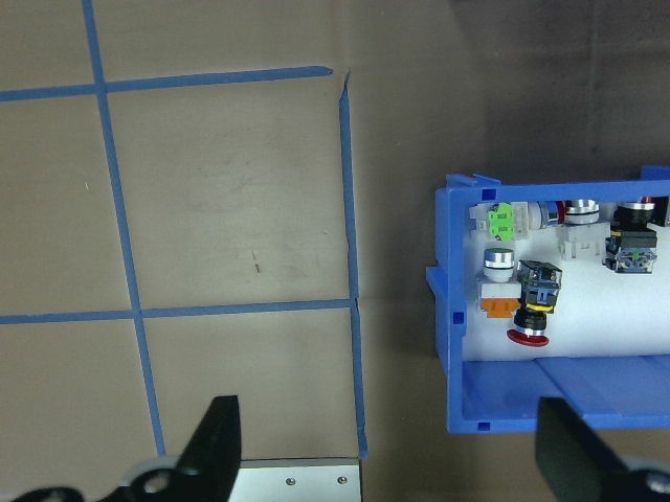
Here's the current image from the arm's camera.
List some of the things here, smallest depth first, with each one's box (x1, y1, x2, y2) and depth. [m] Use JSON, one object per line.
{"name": "green connector block", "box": [488, 203, 514, 242], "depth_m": 0.435}
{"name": "blue plastic bin", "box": [427, 166, 670, 433], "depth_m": 0.439}
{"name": "silver metal plate", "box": [229, 458, 361, 502], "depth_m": 0.569}

